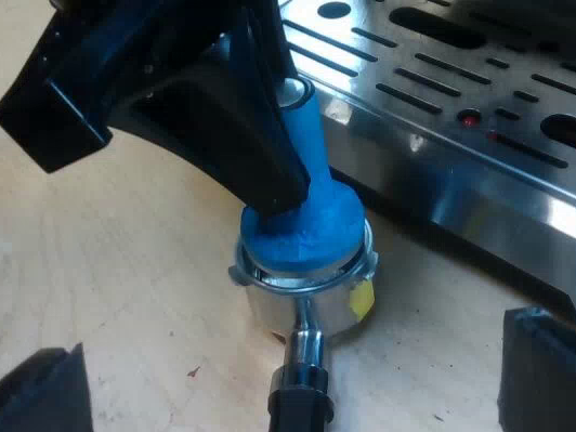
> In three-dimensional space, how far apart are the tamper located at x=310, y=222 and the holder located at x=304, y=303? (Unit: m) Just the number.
0.035
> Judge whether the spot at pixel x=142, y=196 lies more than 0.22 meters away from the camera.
Yes.
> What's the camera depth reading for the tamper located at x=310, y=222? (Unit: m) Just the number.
0.250
